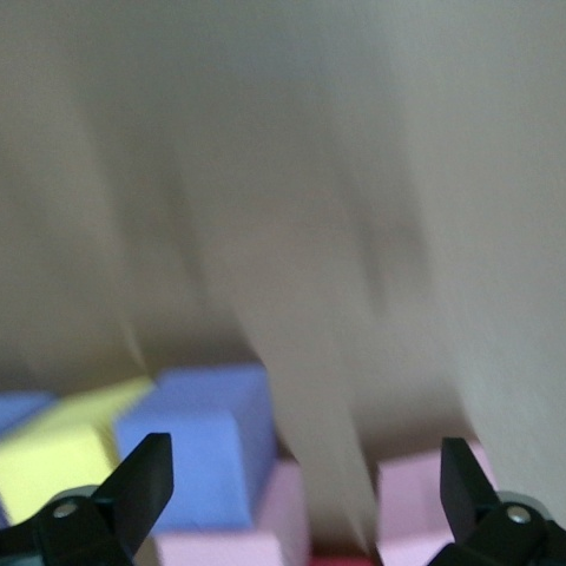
Could you work out how far sideways the hand needs to shift to line up with the purple block at (197, 454)? Report lengths in inches. Answer: left: 2.1 inches
Advance the TCP 4 inches along its approach direction: would it remain short of the purple block at (197, 454)? (yes/no) Answer: no
